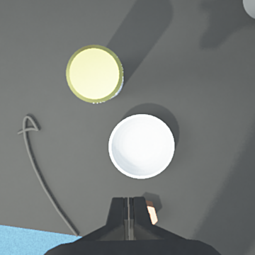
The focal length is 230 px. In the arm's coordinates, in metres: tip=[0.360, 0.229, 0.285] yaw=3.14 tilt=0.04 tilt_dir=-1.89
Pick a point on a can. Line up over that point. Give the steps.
Can: pixel (95, 73)
Where the gripper would land: (125, 141)
Offset right in the image ≈ -0.026 m
Offset up in the image ≈ 0.092 m
Image right, in the arm's axes = (cos(yaw), sin(yaw)) = (cos(3.14), sin(3.14)) = (-1.000, 0.002)
Image up, in the arm's axes = (-sin(yaw), cos(yaw)) = (-0.002, -1.000)
Move = offset right * image right + offset up * image up = -0.026 * (-1.000, 0.002) + 0.092 * (-0.002, -1.000) = (0.026, -0.092) m
Target = tip + move = (0.360, 0.229) + (0.026, -0.092) = (0.386, 0.137) m
Distance to move = sqrt(0.026^2 + (-0.092)^2) = 0.096 m
Lined up to begin with (within 0.02 m)? 0.096 >= 0.02, so no
